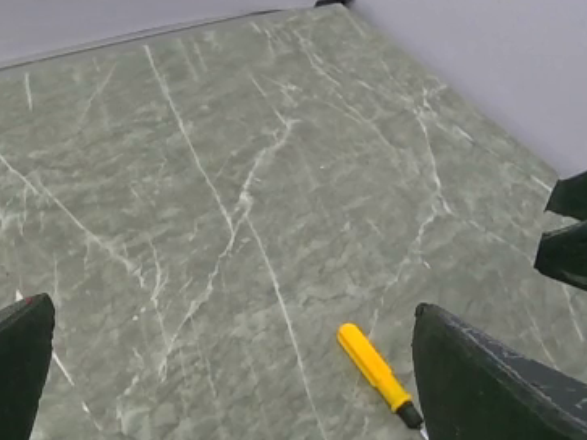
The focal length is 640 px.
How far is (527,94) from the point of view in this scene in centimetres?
81.0

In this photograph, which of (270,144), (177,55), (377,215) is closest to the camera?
(377,215)

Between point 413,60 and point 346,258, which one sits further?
point 413,60

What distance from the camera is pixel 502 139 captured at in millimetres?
790

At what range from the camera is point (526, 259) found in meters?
0.651

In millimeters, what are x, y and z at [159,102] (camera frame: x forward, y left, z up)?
(699, 149, 130)

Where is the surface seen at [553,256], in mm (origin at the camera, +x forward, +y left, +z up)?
(233, -94, -13)

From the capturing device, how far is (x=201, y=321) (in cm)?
51.6

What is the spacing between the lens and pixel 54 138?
0.625 m

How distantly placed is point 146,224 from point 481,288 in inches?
12.61

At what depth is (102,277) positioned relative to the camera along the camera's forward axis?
52.4cm

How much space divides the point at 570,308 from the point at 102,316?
0.434m

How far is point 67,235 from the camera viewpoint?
545mm

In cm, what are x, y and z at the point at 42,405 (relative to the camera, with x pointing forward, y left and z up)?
(43.6, 17.9, -13.2)

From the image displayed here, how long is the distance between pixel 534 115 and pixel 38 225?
0.606m

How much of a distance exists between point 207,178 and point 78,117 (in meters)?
0.156

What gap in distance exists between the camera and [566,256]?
0.231m

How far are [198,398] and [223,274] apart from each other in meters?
0.123

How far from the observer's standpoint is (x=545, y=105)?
2.618 ft

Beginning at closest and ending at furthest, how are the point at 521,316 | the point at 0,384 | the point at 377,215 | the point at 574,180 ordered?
the point at 0,384 → the point at 574,180 → the point at 521,316 → the point at 377,215

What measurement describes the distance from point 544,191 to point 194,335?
450 millimetres

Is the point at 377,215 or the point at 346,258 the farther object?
the point at 377,215
